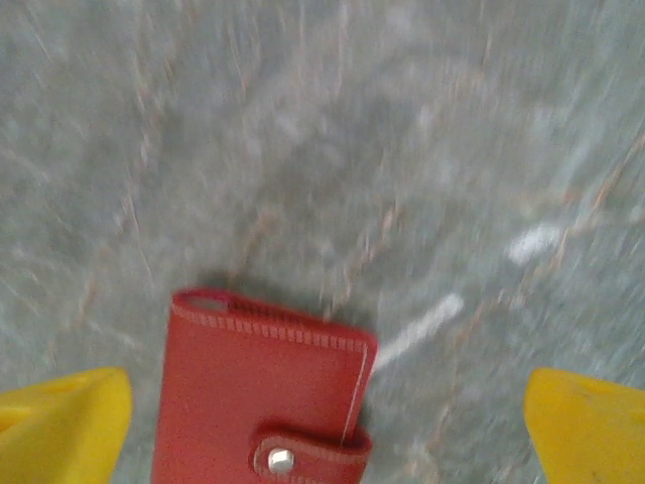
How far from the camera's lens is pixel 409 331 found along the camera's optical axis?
0.147 meters

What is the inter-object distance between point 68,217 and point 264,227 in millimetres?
77

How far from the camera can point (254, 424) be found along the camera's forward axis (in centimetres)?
14.6

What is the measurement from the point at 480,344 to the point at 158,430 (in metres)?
0.128

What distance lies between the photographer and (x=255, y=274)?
0.148 m

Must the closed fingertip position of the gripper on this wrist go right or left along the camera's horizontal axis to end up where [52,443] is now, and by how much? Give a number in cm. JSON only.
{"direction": "left", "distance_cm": 4.9}

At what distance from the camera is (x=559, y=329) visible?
0.462 feet

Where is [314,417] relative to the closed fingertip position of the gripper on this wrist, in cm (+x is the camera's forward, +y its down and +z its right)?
(5.2, 3.1, -0.5)

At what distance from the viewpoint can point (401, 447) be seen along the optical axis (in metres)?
0.161

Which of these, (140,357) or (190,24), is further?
(140,357)

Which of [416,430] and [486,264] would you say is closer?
[486,264]

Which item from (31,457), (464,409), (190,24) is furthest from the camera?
(464,409)

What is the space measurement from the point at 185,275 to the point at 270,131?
0.209 feet

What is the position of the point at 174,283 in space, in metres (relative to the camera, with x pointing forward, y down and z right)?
(0.152, 0.017, -0.059)

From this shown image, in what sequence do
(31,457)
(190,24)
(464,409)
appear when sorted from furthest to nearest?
(464,409) → (190,24) → (31,457)

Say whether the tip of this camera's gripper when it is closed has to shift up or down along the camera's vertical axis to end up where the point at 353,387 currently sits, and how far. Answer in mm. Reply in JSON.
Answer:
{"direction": "down", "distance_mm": 19}

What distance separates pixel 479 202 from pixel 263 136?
0.250 ft

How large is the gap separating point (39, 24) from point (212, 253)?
9.6 cm

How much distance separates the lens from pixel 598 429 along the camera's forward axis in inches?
2.75

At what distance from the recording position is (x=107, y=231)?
149 mm

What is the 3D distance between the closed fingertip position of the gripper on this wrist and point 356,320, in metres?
0.056

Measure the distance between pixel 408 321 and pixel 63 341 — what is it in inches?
5.64

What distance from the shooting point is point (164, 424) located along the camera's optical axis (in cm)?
15.0

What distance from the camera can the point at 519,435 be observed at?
6.04 inches

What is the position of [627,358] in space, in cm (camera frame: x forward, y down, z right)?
(14.1, 4.3, 10.9)

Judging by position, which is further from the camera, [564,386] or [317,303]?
[317,303]

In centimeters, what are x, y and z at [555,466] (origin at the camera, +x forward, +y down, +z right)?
(8.3, 4.8, 4.9)
